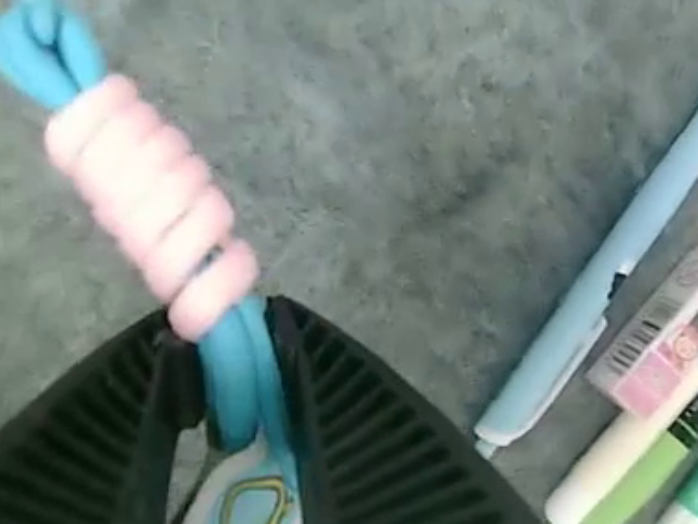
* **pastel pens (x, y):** (628, 237)
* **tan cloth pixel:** not found
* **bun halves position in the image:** no bun halves in view
